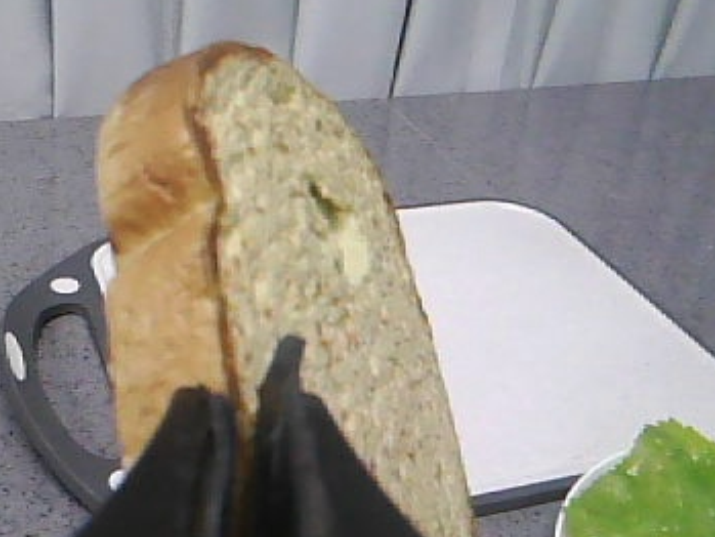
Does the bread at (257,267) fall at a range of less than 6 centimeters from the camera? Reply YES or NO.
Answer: NO
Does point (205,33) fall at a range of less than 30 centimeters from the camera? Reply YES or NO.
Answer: NO
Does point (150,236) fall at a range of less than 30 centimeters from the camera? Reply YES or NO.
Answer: YES
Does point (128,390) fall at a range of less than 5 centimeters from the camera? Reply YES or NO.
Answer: NO
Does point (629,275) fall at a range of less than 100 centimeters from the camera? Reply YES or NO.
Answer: YES
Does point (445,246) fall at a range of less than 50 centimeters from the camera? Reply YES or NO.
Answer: NO
